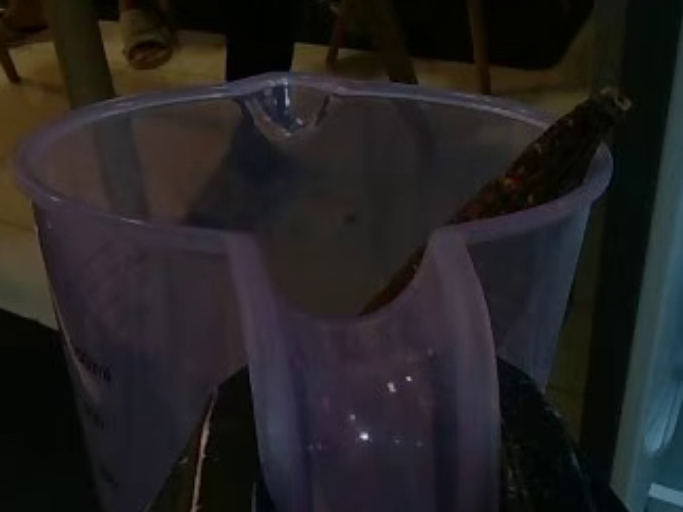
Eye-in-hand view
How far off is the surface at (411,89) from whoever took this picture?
6.9 inches

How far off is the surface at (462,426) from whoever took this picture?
3.2 inches

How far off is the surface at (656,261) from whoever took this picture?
14.8 inches

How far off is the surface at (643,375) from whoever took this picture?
16.4 inches

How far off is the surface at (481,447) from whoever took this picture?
3.1 inches

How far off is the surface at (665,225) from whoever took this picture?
14.4 inches

